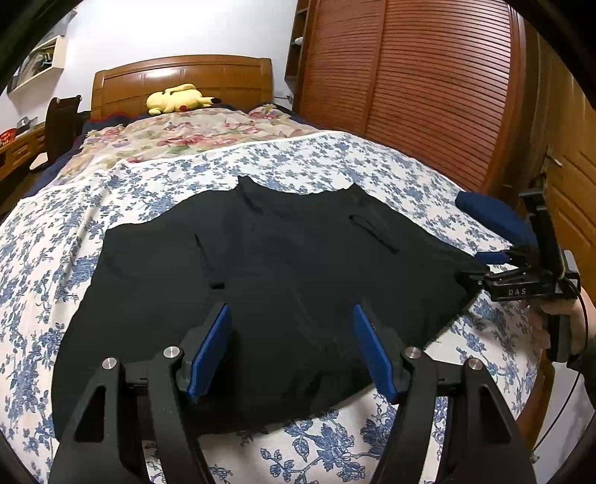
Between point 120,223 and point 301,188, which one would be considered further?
point 301,188

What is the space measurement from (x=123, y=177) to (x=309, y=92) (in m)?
1.30

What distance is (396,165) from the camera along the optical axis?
59.5 centimetres

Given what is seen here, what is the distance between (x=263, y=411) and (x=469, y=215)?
1.932 feet

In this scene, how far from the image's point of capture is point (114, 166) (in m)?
0.44

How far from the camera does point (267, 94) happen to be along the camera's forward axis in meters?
1.48

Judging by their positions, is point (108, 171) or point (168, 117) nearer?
point (108, 171)

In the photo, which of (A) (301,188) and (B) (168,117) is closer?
(A) (301,188)

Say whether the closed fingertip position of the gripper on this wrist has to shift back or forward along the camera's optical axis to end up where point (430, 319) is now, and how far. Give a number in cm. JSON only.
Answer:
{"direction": "forward", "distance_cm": 6.2}

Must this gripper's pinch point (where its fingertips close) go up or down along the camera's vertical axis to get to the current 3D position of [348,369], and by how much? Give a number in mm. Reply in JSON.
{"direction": "down", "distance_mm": 48}

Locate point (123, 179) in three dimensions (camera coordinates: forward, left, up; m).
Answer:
(0.424, 0.404, 0.178)

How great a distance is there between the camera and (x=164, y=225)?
26.2 centimetres

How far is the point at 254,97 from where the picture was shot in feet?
4.73

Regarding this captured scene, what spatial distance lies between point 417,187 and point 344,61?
942mm

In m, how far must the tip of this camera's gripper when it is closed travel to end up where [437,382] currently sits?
0.09

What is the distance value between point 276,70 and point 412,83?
1.29 m

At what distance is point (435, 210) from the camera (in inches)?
17.75

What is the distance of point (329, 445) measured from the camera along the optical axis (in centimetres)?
11.5

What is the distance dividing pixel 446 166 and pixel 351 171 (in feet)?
1.41

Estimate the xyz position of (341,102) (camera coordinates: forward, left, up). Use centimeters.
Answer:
(103.4, -26.3, 81.0)

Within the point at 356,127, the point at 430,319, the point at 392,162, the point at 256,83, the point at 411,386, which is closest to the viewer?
the point at 411,386

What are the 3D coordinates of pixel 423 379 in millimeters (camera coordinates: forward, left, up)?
(60, -44, -43)

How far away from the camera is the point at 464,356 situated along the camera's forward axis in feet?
0.55

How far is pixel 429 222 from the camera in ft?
1.37

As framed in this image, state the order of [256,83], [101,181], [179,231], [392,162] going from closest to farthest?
[179,231]
[101,181]
[392,162]
[256,83]

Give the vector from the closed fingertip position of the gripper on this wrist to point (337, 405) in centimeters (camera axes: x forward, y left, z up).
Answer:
(1.1, -3.4, -7.8)

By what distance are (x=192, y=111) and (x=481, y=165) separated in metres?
1.50
